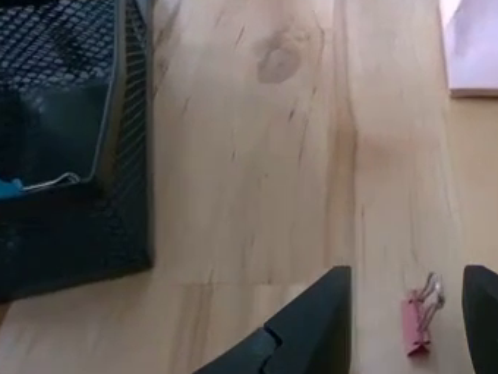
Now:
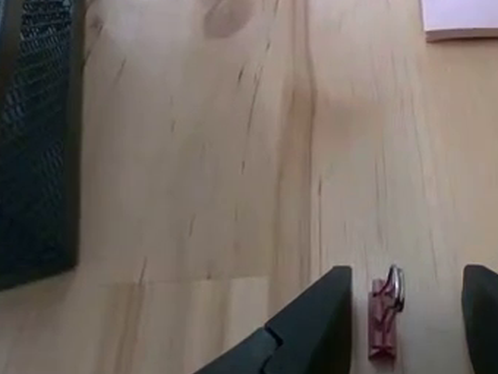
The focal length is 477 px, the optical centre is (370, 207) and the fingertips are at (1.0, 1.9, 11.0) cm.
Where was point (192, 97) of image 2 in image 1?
[250, 132]
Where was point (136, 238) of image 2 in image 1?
[205, 247]
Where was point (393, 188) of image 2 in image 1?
[425, 217]
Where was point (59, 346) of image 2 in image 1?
[139, 335]
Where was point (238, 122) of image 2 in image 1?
[290, 154]
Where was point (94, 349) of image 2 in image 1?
[170, 339]
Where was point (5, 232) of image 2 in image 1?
[96, 235]
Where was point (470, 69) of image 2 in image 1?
[488, 122]
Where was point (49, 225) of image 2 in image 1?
[129, 231]
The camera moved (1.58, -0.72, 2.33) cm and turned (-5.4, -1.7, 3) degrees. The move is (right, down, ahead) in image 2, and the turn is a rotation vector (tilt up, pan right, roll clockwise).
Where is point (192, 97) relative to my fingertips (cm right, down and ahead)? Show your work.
Same point in image 1: (250, 132)
Lens distortion: small
With the camera's turn undone = (250, 132) rotated by (5.4, 1.7, -3) degrees = (258, 92)
Shift in x = 258 - 192 = 66 px
Pixels from centre = 258 - 370 = -112 px
Depth = (focal length * move right - pixels from centre * move ahead) / shift = (477 * 1.58 - (-112) * 2.33) / 66 = (753.66 - (-260.96)) / 66 = 1014.62 / 66 = 15.4 cm
Right of the camera = (x - centre x) * depth / focal length = (192 - 370) * 15.4 / 477 = -5.7 cm
Down from the camera = (y - centre y) * depth / focal length = (97 - 207) * 15.4 / 477 = -3.6 cm
Offset = (right, down, depth) - fingertips = (-5.7, -3.6, 15.4) - (1.0, 1.9, 11.0) = (-6.7, -5.5, 4.4) cm
Would closing now pinch that exact spot? no
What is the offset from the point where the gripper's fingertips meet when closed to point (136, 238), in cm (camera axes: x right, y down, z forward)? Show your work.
Same point in image 1: (205, 247)
Lens distortion: small
With the camera's turn undone = (205, 247) rotated by (5.4, 1.7, -3) degrees = (222, 210)
Shift in x = 222 - 136 = 86 px
Pixels from centre = 222 - 370 = -148 px
Depth = (focal length * move right - pixels from centre * move ahead) / shift = (477 * 1.58 - (-148) * 2.33) / 86 = (753.66 - (-344.84)) / 86 = 1098.5 / 86 = 12.8 cm
Right of the camera = (x - centre x) * depth / focal length = (136 - 370) * 12.8 / 477 = -6.3 cm
Down from the camera = (y - centre y) * depth / focal length = (238 - 207) * 12.8 / 477 = 0.8 cm
Offset = (right, down, depth) - fingertips = (-6.3, 0.8, 12.8) - (1.0, 1.9, 11.0) = (-7.3, -1.1, 1.8) cm
Would closing now pinch that exact spot? no
